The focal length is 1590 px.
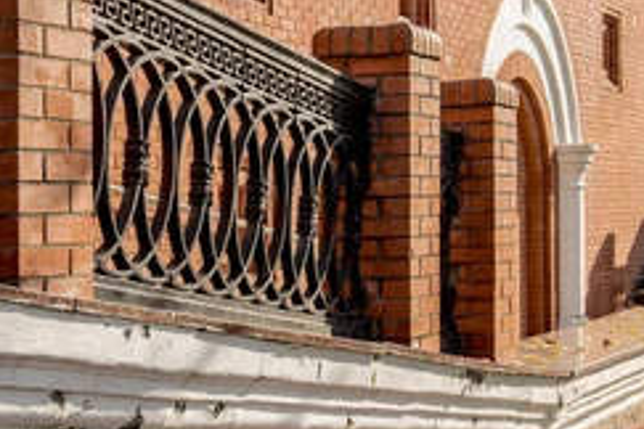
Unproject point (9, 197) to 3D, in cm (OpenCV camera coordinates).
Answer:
(-73, -4, 380)

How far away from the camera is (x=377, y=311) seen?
6210 mm

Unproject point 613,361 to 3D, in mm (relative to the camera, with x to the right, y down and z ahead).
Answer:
(1534, 775, 8383)

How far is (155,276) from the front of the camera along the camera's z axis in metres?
4.68

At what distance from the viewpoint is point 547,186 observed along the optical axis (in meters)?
15.0

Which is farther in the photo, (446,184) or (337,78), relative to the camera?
(446,184)

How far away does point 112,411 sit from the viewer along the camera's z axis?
400 cm

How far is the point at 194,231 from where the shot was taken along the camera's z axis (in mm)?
4810

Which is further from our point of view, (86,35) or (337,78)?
(337,78)

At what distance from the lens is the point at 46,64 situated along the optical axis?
12.7ft

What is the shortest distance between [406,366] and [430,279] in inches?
24.9

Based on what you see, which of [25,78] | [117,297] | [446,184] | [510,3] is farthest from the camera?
[510,3]

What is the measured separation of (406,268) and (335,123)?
67 cm

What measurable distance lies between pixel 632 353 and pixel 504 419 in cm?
202

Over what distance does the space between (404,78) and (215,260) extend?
146cm

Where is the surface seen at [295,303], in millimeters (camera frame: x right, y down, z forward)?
(-91, 307, 5606)

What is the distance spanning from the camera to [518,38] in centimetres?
1400

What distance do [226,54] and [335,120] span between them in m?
0.93

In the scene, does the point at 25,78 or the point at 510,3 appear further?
the point at 510,3

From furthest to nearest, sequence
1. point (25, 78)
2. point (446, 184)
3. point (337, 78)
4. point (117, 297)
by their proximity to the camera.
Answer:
point (446, 184) > point (337, 78) > point (117, 297) > point (25, 78)

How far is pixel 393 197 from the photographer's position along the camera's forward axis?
6.11 m

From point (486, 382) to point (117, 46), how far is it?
9.20ft

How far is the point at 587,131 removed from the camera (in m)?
16.0
